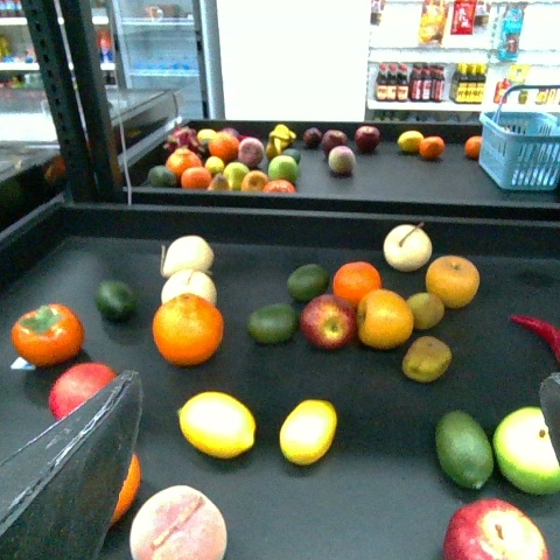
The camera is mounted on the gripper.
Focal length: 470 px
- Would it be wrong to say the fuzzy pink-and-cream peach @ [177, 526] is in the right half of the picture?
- yes
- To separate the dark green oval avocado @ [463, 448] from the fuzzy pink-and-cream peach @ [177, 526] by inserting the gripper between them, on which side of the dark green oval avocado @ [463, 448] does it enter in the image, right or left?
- left
